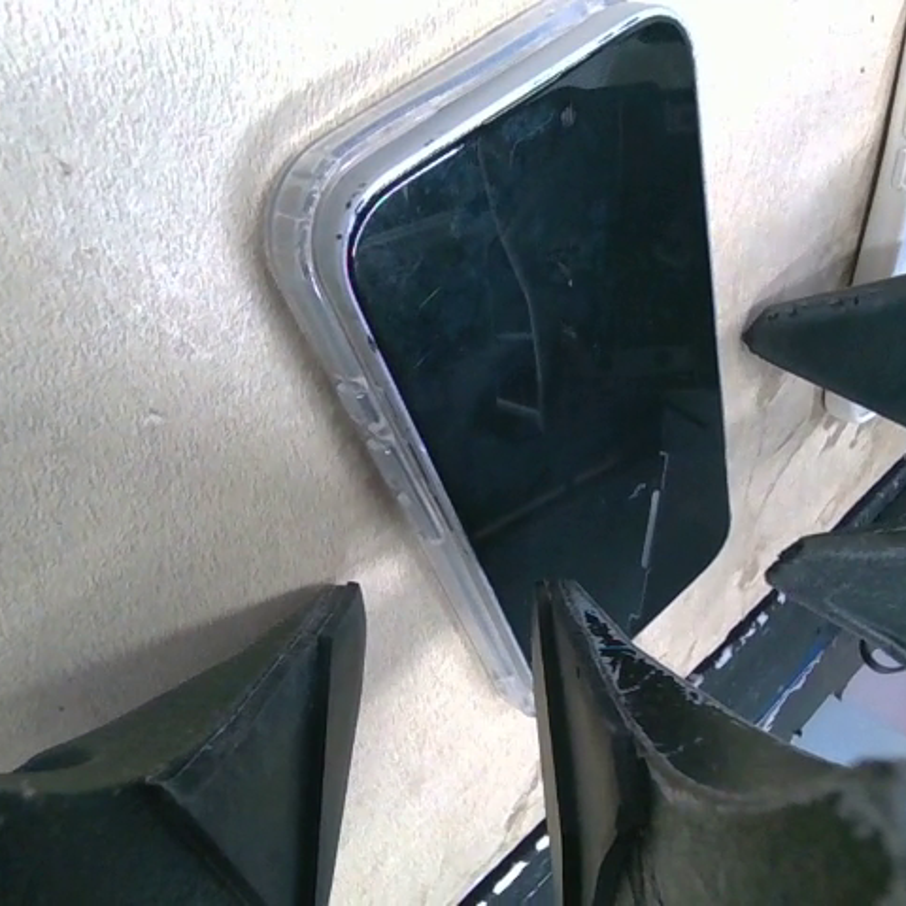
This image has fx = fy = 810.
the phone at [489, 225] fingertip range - 67 mm
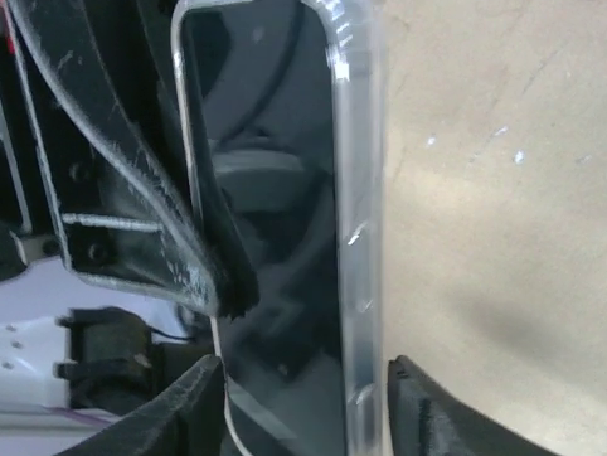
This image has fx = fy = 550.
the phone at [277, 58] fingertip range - 77 mm
